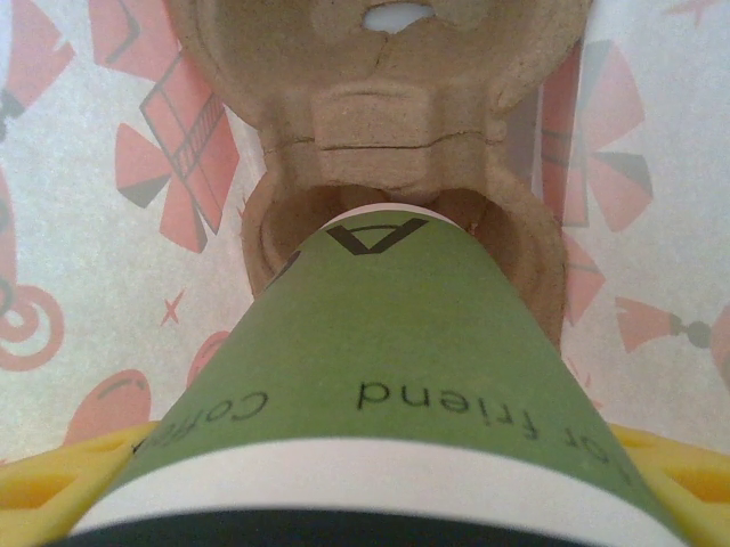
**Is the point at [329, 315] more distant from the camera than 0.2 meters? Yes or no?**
no

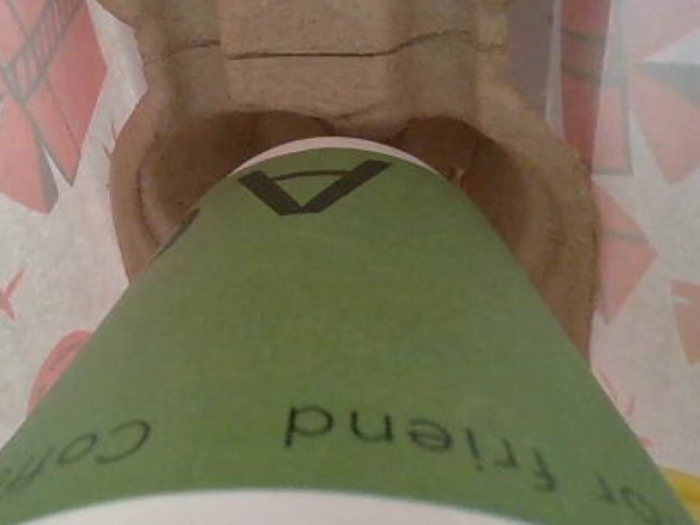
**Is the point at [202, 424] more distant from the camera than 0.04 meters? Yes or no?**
yes

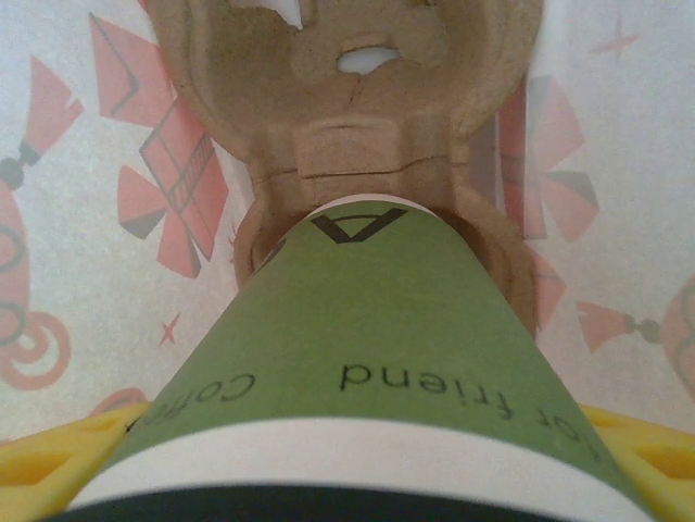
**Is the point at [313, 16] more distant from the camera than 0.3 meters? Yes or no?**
no

